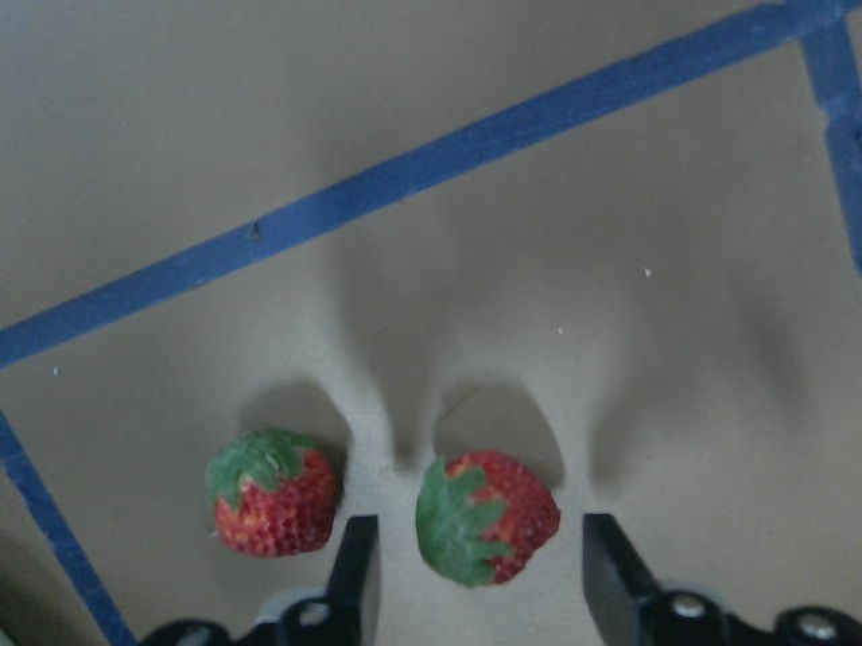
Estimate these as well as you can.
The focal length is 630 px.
(1) Shifting the green leafy cap at pixel (453, 521) which way, left or right in the camera view, would widen the horizontal gap between it and the strawberry at pixel (271, 483)?
Solution: right
(2) If this photo were rotated 90 degrees counterclockwise, would the strawberry at pixel (271, 483) be below or above the green leafy cap at pixel (453, 521)?
Solution: below
